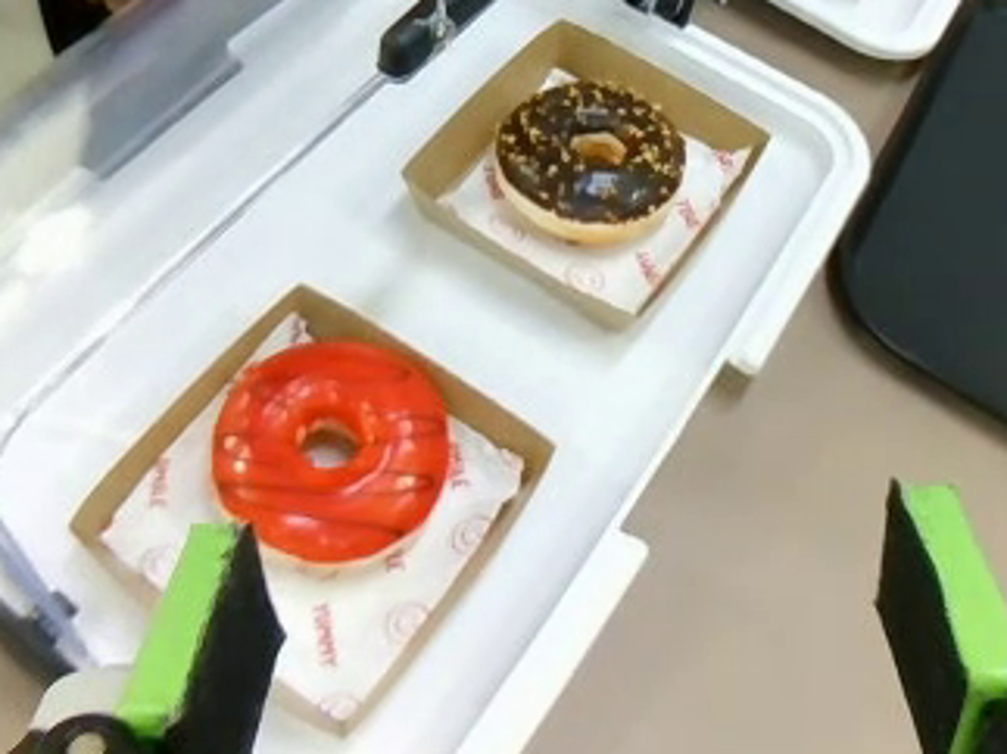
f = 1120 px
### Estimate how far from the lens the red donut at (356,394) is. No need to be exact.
~43 centimetres

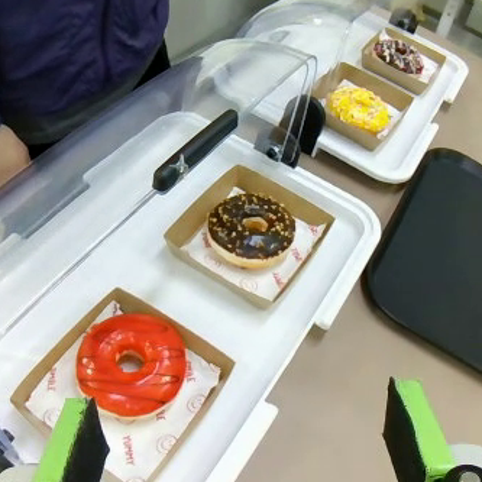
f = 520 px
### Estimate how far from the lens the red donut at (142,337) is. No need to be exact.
~43 centimetres

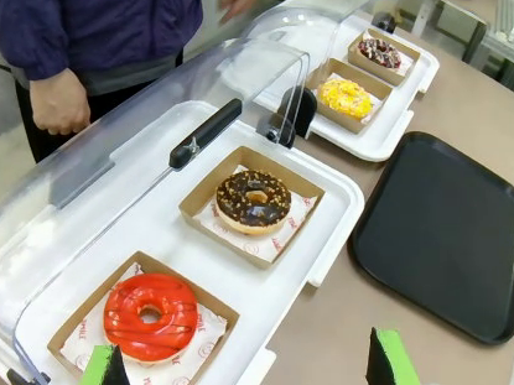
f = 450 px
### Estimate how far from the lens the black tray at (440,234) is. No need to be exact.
~59 centimetres

